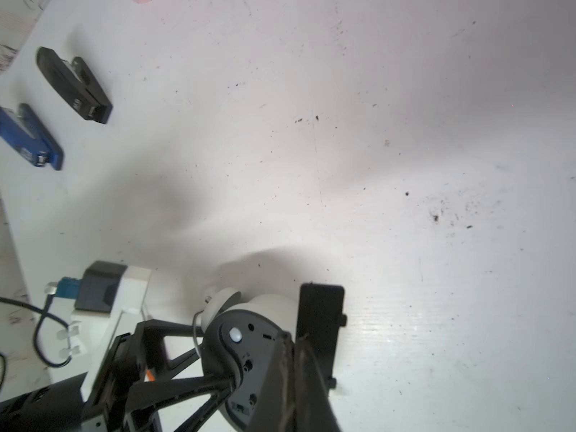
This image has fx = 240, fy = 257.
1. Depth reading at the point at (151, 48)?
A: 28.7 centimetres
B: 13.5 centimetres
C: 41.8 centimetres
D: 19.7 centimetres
A
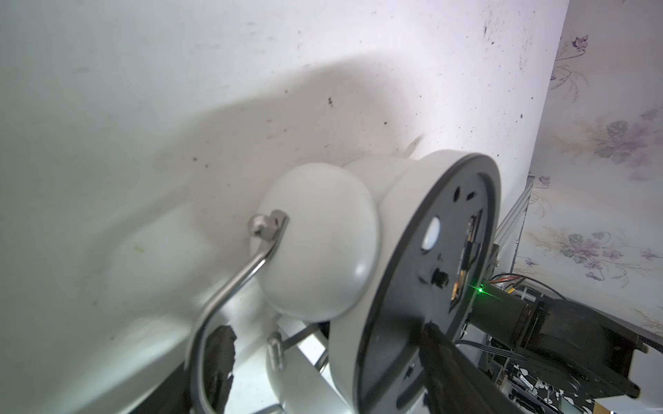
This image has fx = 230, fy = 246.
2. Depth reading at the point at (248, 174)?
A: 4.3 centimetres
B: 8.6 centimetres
B
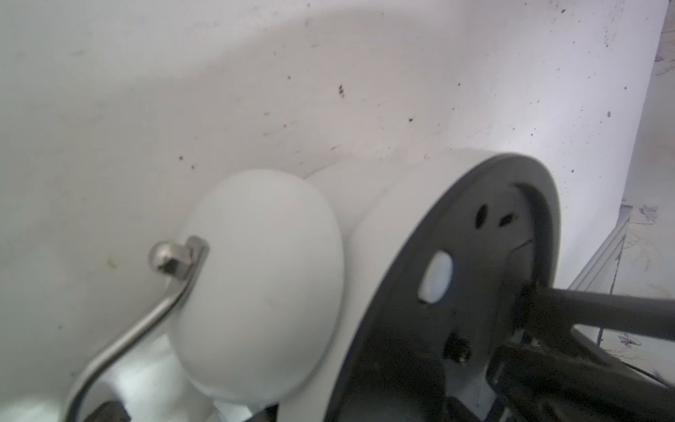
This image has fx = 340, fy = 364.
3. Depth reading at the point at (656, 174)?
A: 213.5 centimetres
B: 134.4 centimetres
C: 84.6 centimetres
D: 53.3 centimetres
D
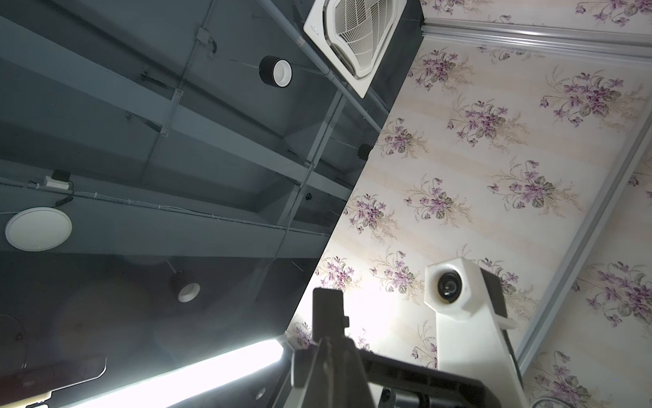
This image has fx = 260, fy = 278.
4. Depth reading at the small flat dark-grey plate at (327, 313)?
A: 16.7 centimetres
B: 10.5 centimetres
B
